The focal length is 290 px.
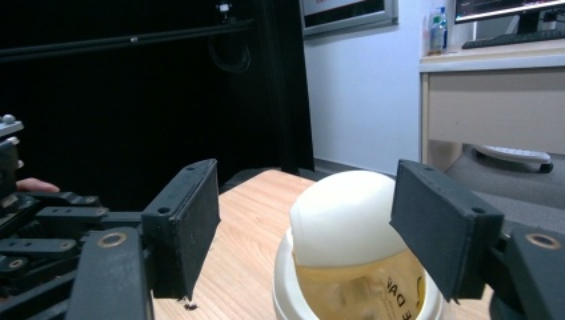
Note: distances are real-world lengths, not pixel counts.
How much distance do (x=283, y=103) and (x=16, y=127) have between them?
1.582 meters

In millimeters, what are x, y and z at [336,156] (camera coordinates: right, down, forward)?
(378, -21, 2010)

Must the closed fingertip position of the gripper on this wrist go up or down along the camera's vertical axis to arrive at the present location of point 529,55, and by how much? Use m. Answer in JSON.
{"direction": "up", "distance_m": 0.397}

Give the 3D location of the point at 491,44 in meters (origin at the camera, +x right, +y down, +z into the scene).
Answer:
(0.981, -0.540, 1.348)

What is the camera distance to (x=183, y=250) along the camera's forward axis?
0.075 metres

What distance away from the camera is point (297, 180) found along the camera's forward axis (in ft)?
2.349

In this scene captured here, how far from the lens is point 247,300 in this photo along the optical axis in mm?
405

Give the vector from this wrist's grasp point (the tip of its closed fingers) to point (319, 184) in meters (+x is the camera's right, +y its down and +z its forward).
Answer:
(0.018, 0.011, 0.096)

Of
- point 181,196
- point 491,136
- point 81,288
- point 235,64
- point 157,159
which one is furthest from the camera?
point 235,64

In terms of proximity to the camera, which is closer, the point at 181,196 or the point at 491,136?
the point at 181,196

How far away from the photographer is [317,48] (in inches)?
70.00

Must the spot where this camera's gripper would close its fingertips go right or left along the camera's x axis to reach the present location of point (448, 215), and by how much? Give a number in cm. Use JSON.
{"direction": "right", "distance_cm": 3.5}

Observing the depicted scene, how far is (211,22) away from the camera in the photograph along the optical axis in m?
1.556

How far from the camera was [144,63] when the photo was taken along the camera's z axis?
4.443ft

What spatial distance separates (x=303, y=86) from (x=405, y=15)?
24.17 inches

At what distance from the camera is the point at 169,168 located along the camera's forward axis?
1536 millimetres

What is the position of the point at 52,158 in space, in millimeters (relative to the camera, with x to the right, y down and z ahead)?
(-935, -7, 1172)

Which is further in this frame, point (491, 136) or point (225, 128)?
point (225, 128)

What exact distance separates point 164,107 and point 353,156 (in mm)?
1176

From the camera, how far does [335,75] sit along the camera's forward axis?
175.9 cm

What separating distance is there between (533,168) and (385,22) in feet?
3.888

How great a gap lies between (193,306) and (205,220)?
0.385m

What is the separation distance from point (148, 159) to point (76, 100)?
0.398m

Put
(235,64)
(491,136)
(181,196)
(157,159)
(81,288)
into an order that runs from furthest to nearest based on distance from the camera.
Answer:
1. (235,64)
2. (157,159)
3. (491,136)
4. (181,196)
5. (81,288)

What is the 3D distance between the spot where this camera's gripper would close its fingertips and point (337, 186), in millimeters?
95

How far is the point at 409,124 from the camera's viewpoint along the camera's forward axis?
153.8 centimetres

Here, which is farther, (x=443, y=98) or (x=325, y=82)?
(x=325, y=82)
